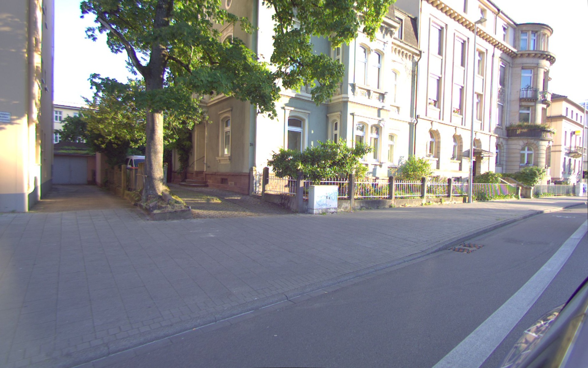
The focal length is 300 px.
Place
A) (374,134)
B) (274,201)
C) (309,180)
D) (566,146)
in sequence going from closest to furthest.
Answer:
1. (309,180)
2. (274,201)
3. (374,134)
4. (566,146)

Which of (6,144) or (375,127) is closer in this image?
(6,144)

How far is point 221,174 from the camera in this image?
15.8 meters

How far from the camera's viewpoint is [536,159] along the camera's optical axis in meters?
30.1

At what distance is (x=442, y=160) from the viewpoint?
903 inches

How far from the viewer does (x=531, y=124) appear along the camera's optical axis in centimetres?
2933

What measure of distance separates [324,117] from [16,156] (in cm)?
1225

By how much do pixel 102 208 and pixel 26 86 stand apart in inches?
143

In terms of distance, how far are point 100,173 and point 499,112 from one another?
34.5 m

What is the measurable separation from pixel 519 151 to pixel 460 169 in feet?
34.4

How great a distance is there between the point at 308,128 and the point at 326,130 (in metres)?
1.22

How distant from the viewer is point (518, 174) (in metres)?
25.9

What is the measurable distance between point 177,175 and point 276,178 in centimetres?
1123

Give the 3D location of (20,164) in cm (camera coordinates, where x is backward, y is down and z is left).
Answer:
(-788, -40, 700)

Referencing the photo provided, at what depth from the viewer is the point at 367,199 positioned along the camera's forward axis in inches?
492

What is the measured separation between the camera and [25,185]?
8.10 metres

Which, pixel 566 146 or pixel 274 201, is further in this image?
pixel 566 146

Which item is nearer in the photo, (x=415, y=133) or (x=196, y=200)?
(x=196, y=200)

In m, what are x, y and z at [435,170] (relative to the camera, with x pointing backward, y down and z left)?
(-22.21, -0.73, -10.60)

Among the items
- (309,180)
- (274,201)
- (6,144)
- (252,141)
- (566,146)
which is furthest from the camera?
(566,146)

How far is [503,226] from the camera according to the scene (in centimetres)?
1017

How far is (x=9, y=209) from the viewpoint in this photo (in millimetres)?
7770

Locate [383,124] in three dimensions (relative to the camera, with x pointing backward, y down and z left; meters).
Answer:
(-16.74, -2.99, -5.13)
